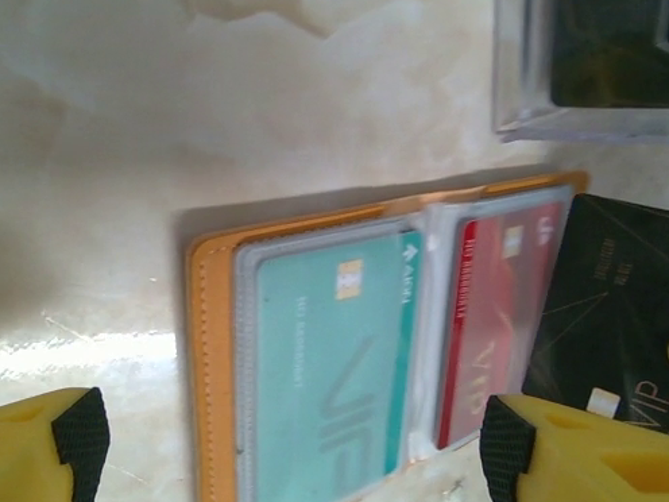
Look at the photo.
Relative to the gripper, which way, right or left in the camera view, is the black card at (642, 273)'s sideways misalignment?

right

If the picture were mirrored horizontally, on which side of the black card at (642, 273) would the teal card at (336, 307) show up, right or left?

right

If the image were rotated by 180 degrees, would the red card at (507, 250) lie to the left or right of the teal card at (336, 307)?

left

